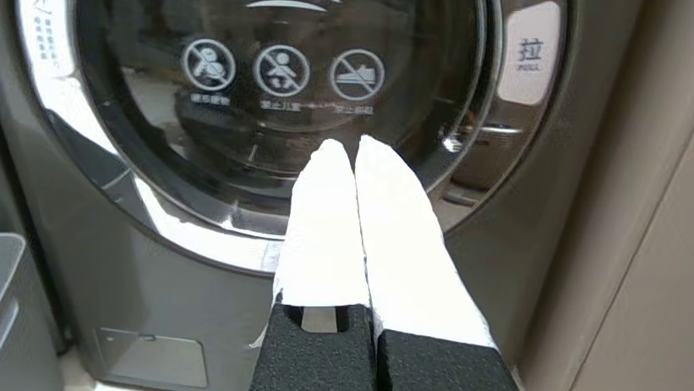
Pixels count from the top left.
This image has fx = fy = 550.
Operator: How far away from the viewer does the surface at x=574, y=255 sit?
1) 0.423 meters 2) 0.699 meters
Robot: 2
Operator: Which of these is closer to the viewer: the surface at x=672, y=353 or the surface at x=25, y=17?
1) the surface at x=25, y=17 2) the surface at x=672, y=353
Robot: 1
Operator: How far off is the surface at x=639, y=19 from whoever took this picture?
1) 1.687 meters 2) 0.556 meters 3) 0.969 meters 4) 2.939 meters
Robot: 2
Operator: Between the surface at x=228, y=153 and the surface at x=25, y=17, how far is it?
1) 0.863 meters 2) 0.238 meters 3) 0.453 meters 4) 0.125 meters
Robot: 2
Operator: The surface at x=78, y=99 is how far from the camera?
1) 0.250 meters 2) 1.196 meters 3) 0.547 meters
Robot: 3
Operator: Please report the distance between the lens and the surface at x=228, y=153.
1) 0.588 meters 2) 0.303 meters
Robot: 1
